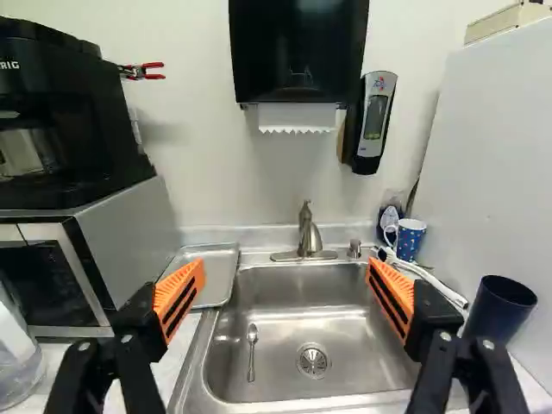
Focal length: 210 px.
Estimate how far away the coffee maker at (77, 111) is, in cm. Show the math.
True size ≈ 33.0 cm
Edge pixels: (77, 39), (77, 205)
Size in pixels = 205 − 39 = 166 px
Depth = focal length × true size / size in pixels = 210 × 33.0 / 166 = 41.7 cm
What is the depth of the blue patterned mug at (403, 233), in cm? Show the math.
True size ≈ 13.3 cm
Edge pixels: (396, 252), (410, 218)
Size in pixels = √((410 − 396)² + (252 − 218)²) = 37 px
Depth = focal length × true size / size in pixels = 210 × 13.3 / 37 = 75.5 cm
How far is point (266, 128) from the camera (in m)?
0.53
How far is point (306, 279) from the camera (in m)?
0.77
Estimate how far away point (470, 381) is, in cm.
10.1
